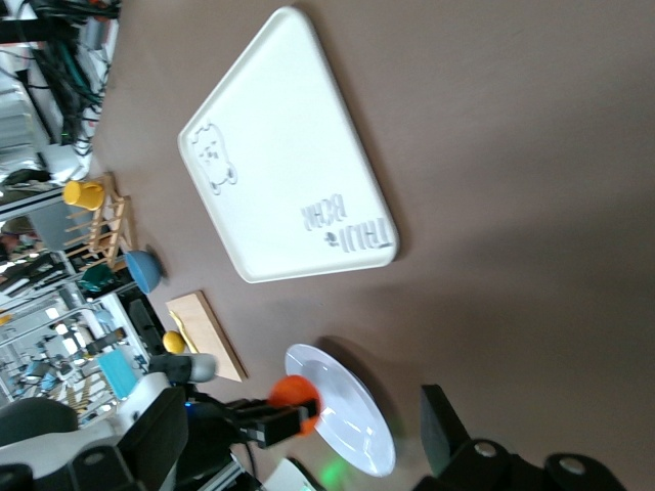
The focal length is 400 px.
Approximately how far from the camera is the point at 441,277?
37.0 cm

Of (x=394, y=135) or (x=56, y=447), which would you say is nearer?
(x=394, y=135)

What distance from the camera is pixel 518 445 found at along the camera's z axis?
384 millimetres

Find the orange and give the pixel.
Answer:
(295, 394)

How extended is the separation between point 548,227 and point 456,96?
0.115 m

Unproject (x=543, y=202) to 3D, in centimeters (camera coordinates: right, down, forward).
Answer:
(14.8, -3.1, 27.3)

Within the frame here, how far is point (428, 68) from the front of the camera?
29.5 cm

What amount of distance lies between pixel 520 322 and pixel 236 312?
0.602 m

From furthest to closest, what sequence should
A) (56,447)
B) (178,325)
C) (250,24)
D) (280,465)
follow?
(178,325) → (280,465) → (250,24) → (56,447)

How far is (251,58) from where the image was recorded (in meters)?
0.433

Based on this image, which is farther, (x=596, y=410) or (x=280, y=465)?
(x=280, y=465)

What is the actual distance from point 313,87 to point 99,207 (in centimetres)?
98.9

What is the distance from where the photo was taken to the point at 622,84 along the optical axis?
216 mm

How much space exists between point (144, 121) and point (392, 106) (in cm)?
59.7

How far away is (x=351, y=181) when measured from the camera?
1.307 ft

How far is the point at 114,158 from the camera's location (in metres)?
1.012

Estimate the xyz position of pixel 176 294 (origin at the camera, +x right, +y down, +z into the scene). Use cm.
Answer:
(-43.4, 13.3, 111.8)

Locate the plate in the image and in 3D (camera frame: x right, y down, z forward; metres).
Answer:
[358,430], at (0.042, 0.271, 0.583)

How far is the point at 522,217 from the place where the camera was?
28.9 centimetres
